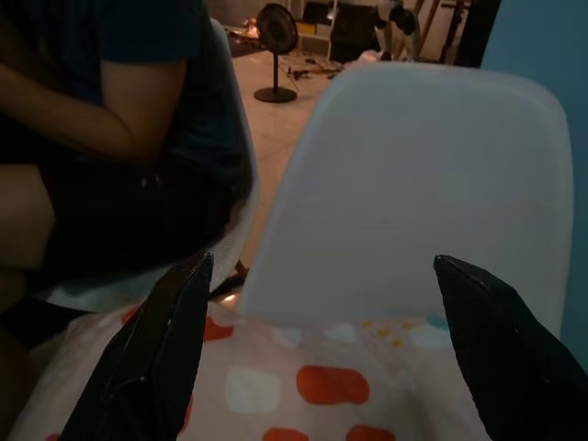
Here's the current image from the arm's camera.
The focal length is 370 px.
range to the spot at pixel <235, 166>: 72.1 centimetres.
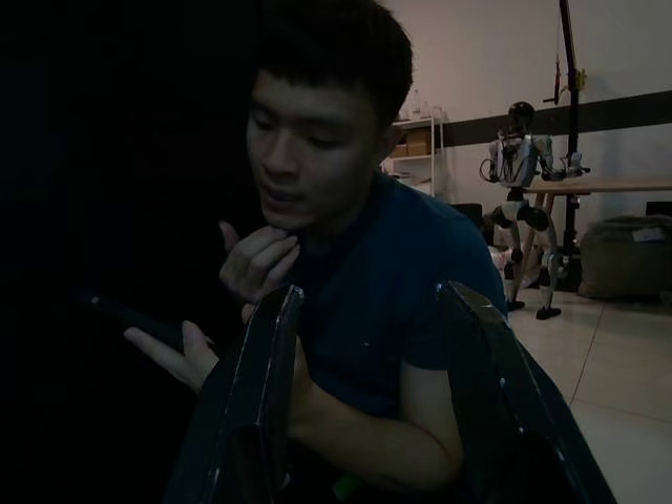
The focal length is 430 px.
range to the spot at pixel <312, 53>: 37.4 centimetres.
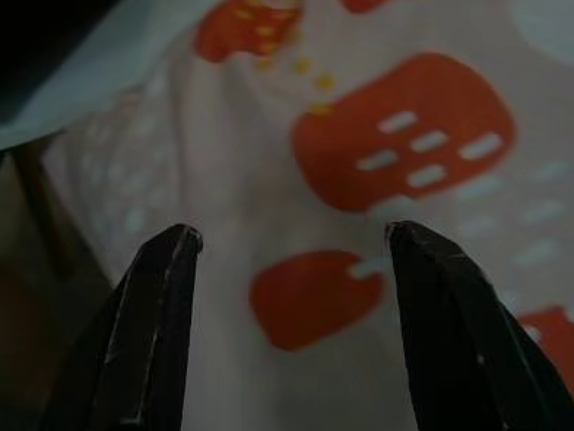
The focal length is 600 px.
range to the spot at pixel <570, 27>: 27.6 centimetres.
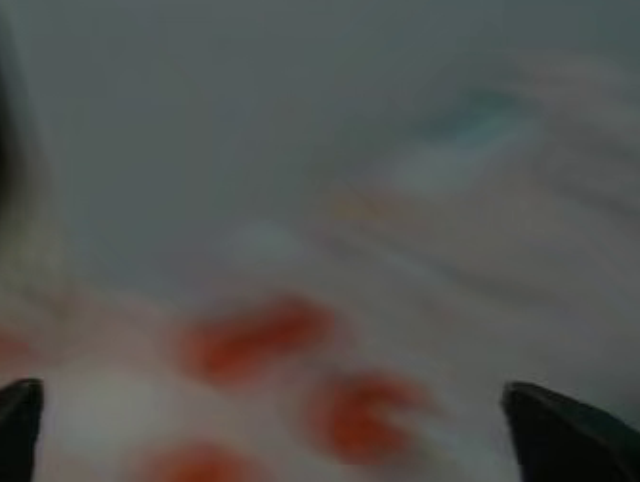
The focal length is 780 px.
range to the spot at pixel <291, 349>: 36.0 centimetres.
